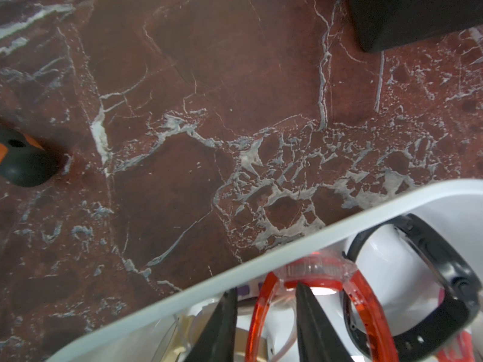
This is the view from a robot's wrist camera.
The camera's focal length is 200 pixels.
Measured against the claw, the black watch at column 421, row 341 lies right.
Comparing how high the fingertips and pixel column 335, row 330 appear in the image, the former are higher.
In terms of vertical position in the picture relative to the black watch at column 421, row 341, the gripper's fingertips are further up.
